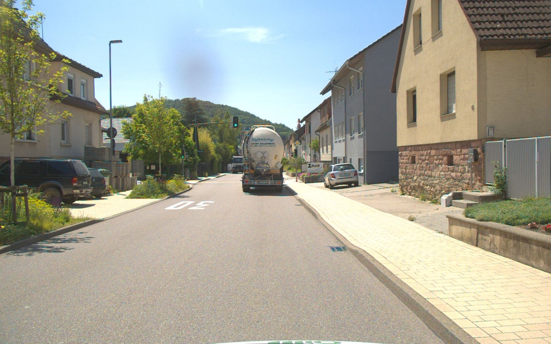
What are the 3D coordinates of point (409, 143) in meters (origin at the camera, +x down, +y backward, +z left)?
(-1.04, -19.42, -5.44)

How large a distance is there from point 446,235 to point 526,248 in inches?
101

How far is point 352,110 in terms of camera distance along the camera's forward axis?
3230 centimetres

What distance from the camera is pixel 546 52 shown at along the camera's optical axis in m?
12.7

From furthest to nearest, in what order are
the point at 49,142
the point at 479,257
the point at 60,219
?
the point at 49,142
the point at 60,219
the point at 479,257

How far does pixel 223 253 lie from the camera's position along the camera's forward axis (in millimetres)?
8484

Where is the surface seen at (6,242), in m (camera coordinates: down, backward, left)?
(1.39, -9.17, 5.41)

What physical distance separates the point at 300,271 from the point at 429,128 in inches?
459

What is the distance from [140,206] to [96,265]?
36.9 ft

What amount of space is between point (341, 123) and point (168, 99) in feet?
51.9

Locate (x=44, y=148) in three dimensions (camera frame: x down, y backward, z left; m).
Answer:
(-1.05, -25.07, 12.72)

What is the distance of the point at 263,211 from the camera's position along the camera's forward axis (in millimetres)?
16842

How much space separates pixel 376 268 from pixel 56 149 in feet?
79.4

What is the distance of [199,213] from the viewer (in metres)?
16.2

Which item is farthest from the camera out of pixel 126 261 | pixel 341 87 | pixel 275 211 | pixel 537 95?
pixel 341 87

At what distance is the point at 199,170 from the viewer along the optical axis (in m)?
64.9

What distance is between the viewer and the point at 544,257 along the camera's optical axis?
19.9ft

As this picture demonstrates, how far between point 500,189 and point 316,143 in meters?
41.9

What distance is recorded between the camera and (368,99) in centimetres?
2800

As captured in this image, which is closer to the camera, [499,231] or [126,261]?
[499,231]

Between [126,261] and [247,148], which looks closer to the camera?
[126,261]

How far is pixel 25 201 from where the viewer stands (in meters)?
11.7

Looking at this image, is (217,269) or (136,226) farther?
(136,226)
